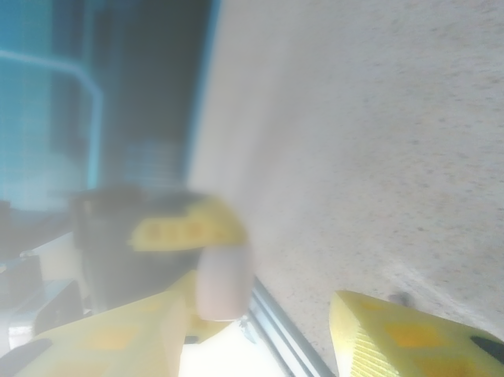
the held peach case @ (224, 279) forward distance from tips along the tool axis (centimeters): 6
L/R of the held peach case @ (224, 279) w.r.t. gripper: left
